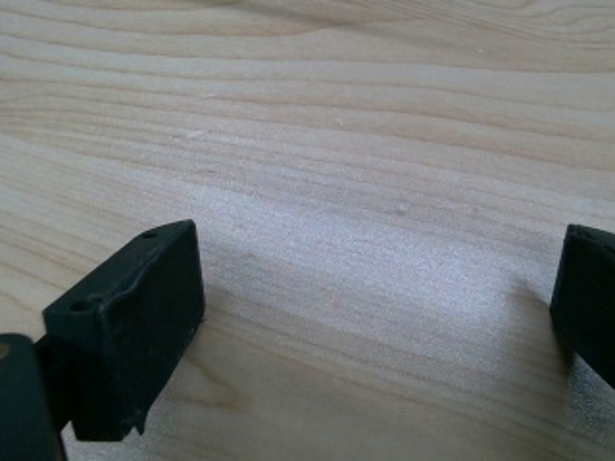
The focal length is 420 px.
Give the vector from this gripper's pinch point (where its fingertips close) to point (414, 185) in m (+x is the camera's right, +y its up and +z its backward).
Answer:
(0.012, 0.019, -0.002)

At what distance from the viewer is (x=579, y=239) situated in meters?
0.08

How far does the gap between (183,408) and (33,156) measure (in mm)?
87

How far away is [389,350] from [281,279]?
0.03 m

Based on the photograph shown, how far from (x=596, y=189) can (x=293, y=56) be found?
10.1cm

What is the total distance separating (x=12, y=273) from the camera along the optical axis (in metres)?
0.11

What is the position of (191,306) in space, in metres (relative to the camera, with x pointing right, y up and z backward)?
(-0.024, -0.016, -0.091)

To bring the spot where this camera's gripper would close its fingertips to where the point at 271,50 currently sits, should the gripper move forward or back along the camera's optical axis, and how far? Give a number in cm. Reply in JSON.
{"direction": "forward", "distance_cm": 2.9}

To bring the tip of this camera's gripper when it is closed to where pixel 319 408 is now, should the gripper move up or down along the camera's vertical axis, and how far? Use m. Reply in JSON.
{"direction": "down", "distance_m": 0.032}

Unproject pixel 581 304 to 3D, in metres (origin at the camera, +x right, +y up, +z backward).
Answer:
(0.053, -0.014, -0.076)

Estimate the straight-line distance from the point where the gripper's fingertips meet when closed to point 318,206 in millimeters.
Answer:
20

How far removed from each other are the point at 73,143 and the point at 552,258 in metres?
0.14

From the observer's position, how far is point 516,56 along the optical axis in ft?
0.44

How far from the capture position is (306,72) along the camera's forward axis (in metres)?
0.14

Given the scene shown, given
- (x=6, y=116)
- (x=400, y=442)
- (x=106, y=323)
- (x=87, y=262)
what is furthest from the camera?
(x=6, y=116)

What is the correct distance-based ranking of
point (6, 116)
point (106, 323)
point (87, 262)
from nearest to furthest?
point (106, 323) < point (87, 262) < point (6, 116)

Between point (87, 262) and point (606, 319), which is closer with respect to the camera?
point (606, 319)

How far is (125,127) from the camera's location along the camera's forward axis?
130mm

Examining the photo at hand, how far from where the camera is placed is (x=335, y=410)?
9.0 centimetres

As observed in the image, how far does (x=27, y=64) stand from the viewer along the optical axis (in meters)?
0.14

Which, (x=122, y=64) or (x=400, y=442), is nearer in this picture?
(x=400, y=442)

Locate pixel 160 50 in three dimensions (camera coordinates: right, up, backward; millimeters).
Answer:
(-49, 60, -144)

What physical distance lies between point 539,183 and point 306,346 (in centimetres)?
7.7

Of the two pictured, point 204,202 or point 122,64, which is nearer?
point 204,202

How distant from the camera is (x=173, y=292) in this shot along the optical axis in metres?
0.08

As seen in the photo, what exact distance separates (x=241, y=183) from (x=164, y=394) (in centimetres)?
5.6

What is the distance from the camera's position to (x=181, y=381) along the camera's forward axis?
95 millimetres
